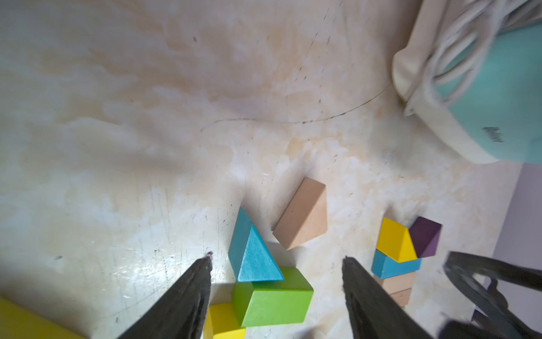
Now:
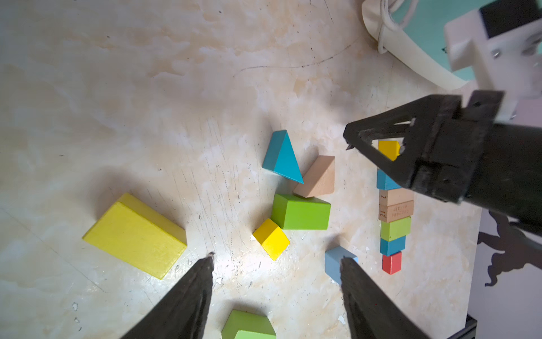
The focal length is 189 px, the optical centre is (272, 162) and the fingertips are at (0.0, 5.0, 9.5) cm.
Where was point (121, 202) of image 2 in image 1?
out of view
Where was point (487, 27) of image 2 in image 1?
out of view
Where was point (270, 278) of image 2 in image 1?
out of view
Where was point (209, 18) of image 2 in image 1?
[175, 46]
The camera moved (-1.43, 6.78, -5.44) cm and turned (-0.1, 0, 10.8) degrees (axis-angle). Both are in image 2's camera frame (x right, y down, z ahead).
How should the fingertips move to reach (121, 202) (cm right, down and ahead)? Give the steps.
Same point in image 1: out of view, so can't triangulate
Estimated depth ≈ 13.1 cm
Right of the camera ≈ -10.5 cm
Down from the camera ≈ 2.6 cm
From the fingertips = (right, down, depth) − fingertips = (-10.5, 2.6, 13.1) − (0.0, 5.0, 9.5) = (-10.5, -2.4, 3.6) cm
Between the fingers? no
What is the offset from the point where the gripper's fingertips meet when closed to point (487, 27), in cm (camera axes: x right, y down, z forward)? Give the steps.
Same point in image 1: out of view, so can't triangulate
Estimated depth ≈ 13.8 cm
Right of the camera ≈ 15.8 cm
Down from the camera ≈ -9.3 cm
From the fingertips = (right, down, depth) − fingertips = (15.8, -9.3, 13.8) − (0.0, 5.0, 9.5) = (15.8, -14.3, 4.3) cm
Between the fingers? no
